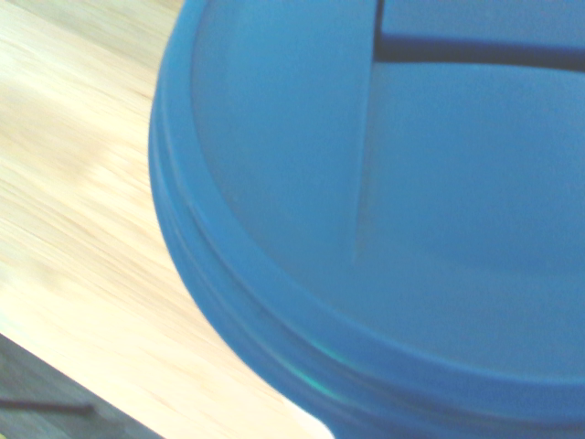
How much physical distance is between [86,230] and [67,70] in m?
0.124

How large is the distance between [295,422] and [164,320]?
102mm

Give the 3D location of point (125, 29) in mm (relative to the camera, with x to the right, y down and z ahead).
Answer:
(-124, -137, 414)

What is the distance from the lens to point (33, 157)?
0.389 m

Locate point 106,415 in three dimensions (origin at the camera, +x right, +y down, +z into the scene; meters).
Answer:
(-0.385, 0.415, 1.152)

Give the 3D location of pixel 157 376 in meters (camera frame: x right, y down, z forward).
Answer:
(-0.083, 0.099, 0.342)

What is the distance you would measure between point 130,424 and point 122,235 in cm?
90.2

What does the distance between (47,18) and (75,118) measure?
3.51 inches

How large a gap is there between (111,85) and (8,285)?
0.154m

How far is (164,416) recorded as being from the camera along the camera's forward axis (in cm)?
33.6

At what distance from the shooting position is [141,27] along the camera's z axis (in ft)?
1.358

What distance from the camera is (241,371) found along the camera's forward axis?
340mm

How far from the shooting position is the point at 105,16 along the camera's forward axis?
0.419 meters

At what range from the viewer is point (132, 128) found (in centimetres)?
39.1

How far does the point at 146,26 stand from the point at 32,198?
0.150 m

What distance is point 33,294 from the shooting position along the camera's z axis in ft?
1.184

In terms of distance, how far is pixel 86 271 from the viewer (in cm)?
36.3

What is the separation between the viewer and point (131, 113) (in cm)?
39.4
